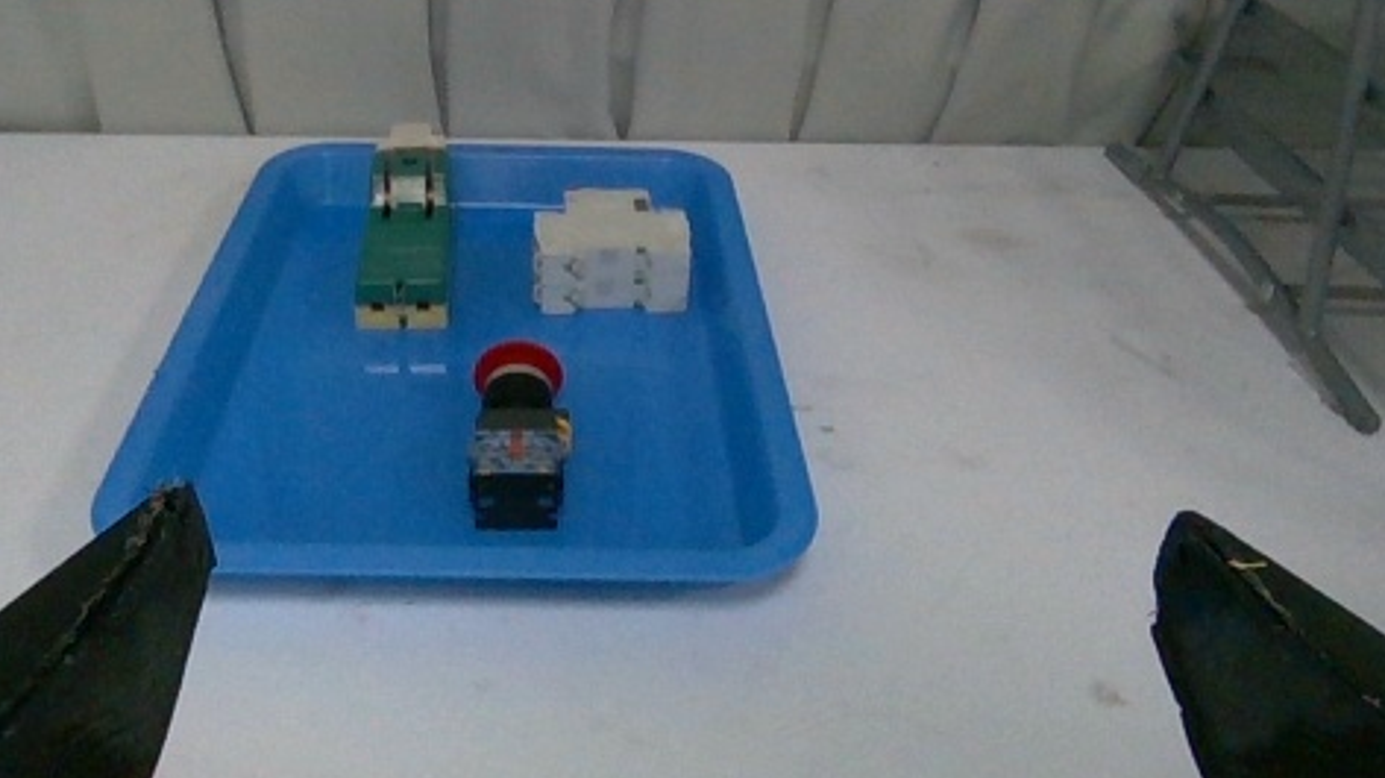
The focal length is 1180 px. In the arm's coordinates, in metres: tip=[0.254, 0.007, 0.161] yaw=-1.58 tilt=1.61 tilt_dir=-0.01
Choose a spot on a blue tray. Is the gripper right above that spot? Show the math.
Blue tray: at (318, 430)
Going straight down, the gripper lands: below the image
Error right in the image ≈ -0.109 m
Error up in the image ≈ 0.344 m
Image right, in the arm's axes = (cos(yaw), sin(yaw)) = (cos(-1.58), sin(-1.58)) = (-0.009, -1.000)
Image up, in the arm's axes = (-sin(yaw), cos(yaw)) = (1.000, -0.009)
Move = error right × image right + error up × image up = -0.109 × (-0.009, -1.000) + 0.344 × (1.000, -0.009) = (0.345, 0.106) m
Goal = tip + move = (0.254, 0.007) + (0.345, 0.106) = (0.599, 0.113) m
Length of the move = √(0.345² + 0.106²) = 0.361 m
Lined up (within 0.02 m)? 0.361 ≥ 0.02, so no
